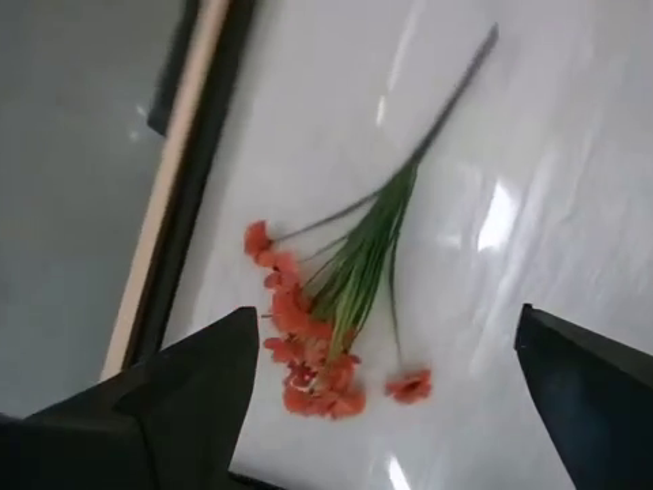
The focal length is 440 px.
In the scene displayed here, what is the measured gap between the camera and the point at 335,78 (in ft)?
1.14

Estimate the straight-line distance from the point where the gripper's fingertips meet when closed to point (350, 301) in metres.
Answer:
0.21

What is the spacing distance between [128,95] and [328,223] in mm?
1109

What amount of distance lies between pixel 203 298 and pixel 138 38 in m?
1.14

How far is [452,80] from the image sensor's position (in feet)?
1.11

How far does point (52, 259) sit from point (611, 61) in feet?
4.47

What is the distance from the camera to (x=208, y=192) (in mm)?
359

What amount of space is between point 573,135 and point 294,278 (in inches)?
9.52

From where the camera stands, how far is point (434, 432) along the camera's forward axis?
0.35 metres

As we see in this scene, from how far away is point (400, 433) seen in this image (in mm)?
348

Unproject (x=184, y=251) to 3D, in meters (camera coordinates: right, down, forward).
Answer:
(-0.113, 0.005, 0.359)

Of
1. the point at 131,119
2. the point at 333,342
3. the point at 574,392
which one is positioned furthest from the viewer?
the point at 131,119

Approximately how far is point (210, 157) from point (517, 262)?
10.05 inches

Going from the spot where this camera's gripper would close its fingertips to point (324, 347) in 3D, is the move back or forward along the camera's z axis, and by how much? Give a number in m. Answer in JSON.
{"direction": "forward", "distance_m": 0.207}

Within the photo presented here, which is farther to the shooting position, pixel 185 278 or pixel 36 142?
pixel 36 142

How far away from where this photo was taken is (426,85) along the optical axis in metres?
0.34

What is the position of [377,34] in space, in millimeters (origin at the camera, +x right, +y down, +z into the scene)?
(40, -165, 344)

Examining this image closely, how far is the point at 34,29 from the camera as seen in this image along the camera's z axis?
1.26 m

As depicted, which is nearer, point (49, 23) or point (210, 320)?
point (210, 320)

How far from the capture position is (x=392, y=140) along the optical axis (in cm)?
34.4

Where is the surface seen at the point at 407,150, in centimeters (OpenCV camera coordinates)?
(6.4, -7.4, 34.3)

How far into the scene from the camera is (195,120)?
349 millimetres

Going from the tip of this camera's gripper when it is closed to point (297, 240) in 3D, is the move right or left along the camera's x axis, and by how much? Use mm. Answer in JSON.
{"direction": "left", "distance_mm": 39}

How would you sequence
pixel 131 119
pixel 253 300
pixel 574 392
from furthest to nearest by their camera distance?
pixel 131 119 > pixel 253 300 > pixel 574 392

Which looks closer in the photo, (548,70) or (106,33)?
(548,70)

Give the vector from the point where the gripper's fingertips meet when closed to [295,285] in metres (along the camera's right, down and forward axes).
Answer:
(-0.039, 0.010, 0.228)

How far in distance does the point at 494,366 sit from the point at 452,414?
5.1 cm
